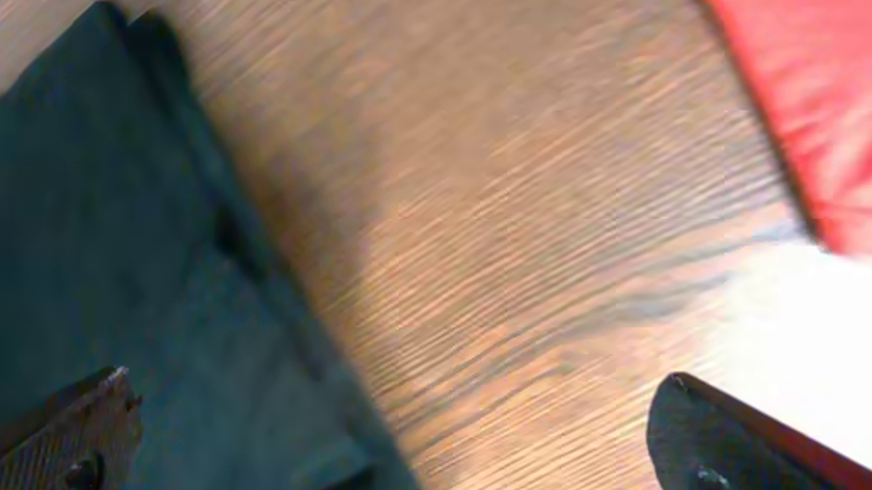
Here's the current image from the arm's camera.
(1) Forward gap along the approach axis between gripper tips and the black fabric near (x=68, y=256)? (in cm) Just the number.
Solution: 15.1
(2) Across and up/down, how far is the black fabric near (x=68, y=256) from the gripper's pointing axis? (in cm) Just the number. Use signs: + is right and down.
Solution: (-15.5, 6.3)
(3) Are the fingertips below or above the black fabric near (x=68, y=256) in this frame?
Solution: below
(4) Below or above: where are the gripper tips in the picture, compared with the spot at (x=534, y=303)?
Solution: below
